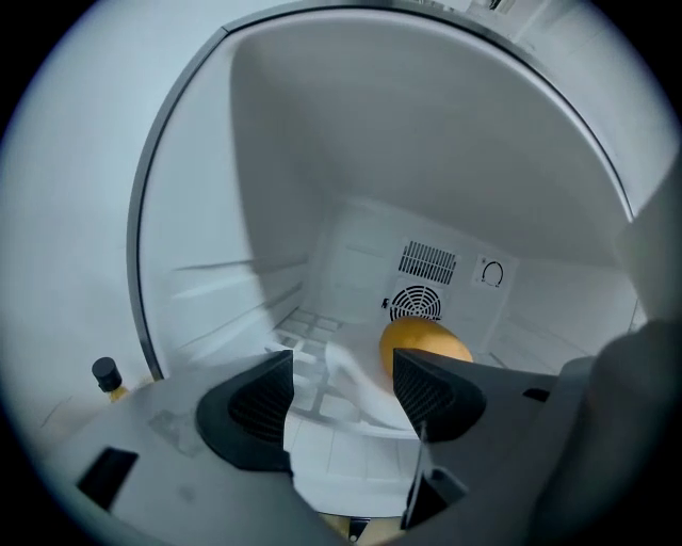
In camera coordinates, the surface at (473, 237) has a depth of 20.2 cm.
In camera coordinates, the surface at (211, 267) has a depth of 6.8 cm.
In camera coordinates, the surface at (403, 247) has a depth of 22.1 cm.
